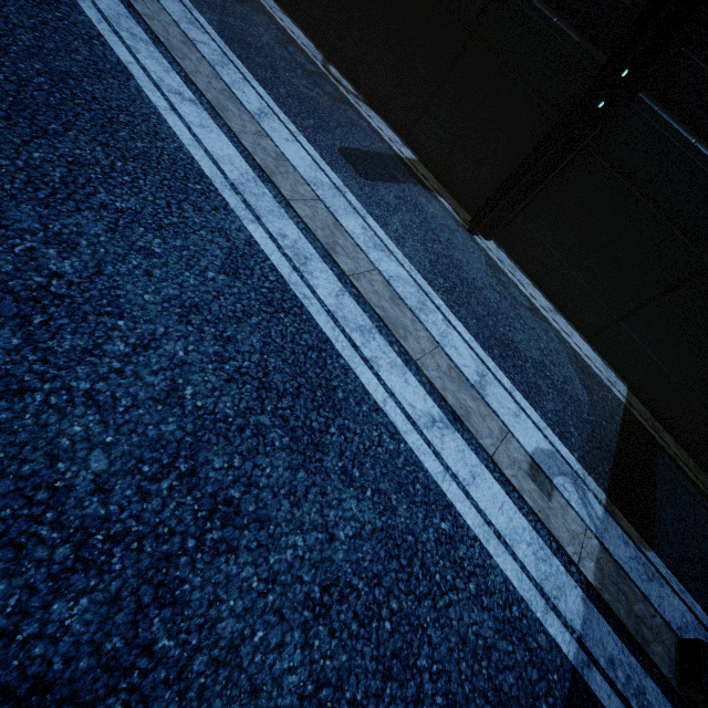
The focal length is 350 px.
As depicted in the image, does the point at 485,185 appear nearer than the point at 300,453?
No

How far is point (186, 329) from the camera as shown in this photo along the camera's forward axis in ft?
8.73

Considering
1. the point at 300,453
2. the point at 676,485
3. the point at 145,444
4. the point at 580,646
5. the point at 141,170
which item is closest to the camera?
the point at 145,444

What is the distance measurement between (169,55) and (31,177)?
351cm

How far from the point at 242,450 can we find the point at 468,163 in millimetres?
7749

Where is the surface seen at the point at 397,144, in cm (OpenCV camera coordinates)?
(98, -471, 795)

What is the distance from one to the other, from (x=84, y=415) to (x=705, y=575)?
7027mm

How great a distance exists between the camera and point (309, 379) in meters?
3.00

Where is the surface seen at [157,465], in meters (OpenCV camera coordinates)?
(-1.15, 0.65, 2.07)

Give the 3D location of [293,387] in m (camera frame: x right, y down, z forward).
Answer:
(-0.49, 0.27, 2.87)

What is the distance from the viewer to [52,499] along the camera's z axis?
1.76 metres

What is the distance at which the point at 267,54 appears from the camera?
6.80m

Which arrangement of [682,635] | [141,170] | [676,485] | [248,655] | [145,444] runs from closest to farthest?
[248,655], [145,444], [141,170], [682,635], [676,485]

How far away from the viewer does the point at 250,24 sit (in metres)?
7.26

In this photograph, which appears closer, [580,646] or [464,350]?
[580,646]

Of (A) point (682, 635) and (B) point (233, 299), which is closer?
(B) point (233, 299)

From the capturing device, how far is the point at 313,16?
8.78 meters

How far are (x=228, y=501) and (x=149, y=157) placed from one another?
3.38m

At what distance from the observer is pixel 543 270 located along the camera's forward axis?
7328 millimetres

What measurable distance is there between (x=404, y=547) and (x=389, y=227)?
438 cm

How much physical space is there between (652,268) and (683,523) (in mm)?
4153

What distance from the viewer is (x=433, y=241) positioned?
5961 millimetres

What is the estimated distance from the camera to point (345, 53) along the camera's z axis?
856 cm
